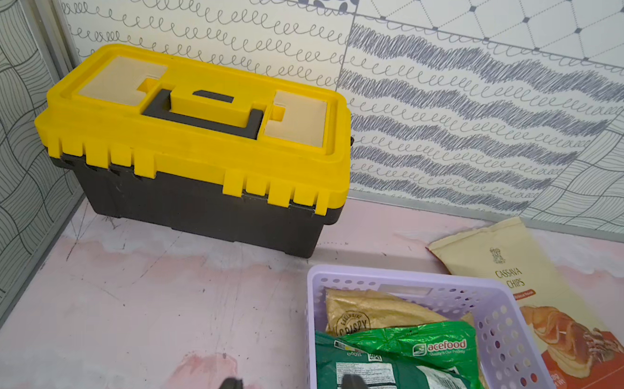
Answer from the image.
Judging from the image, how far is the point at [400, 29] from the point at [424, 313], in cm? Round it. Close to 33cm.
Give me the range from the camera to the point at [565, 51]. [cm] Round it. Estimated at 44cm.
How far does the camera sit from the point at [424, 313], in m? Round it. Somewhere near 0.38m.
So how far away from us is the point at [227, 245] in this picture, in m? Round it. I'd estimate 0.46m.
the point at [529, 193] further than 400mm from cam Yep.
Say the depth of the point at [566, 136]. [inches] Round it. Roughly 21in from the viewpoint.
